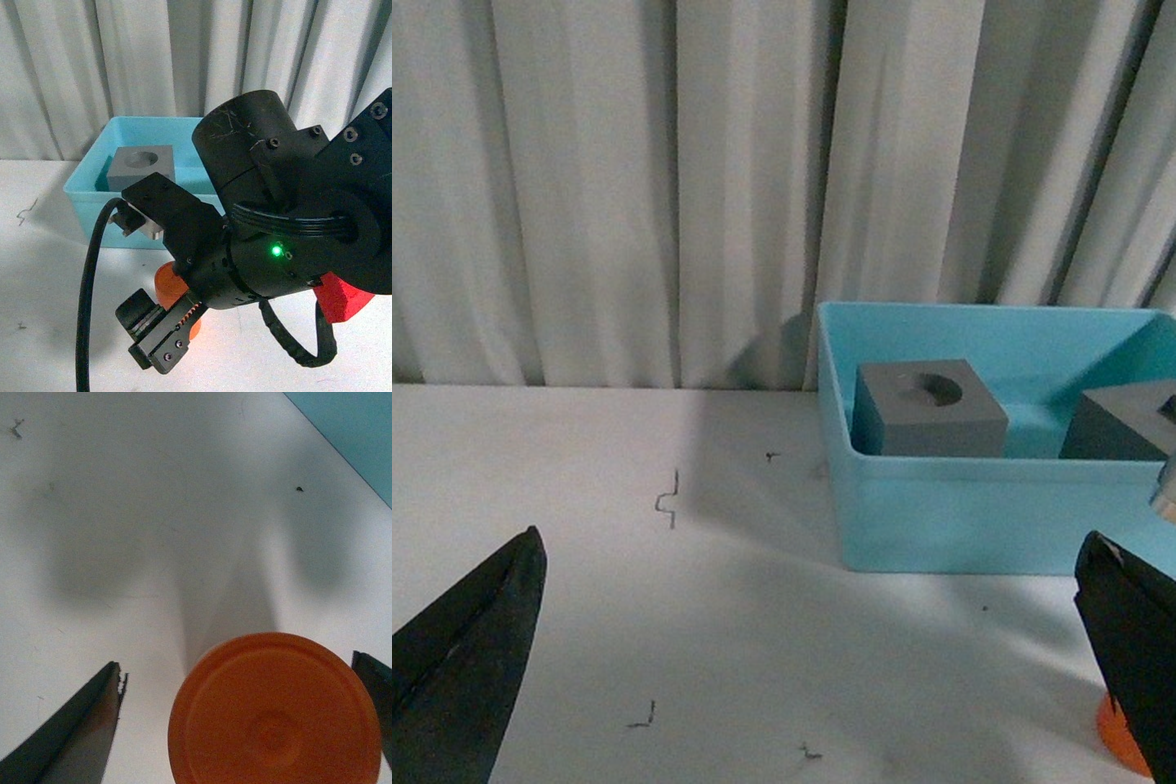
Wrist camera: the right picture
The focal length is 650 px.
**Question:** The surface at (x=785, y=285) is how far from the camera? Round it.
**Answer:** ~58 centimetres

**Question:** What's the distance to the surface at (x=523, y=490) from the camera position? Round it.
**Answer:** ~50 centimetres

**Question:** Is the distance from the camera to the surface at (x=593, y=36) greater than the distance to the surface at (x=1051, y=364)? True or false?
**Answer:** False

